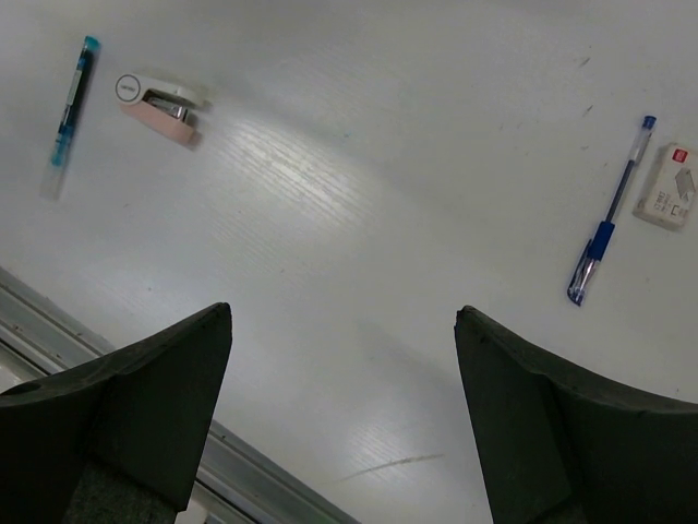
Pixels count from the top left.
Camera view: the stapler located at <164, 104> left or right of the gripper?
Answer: left
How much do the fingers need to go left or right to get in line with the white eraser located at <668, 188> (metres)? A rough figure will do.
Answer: right by 0.23 metres
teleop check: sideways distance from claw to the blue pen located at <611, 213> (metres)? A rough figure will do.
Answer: right by 0.19 metres
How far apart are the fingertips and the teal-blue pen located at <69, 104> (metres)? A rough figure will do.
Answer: approx. 0.35 metres
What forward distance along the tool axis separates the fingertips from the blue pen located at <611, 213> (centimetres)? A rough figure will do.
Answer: approx. 15 centimetres
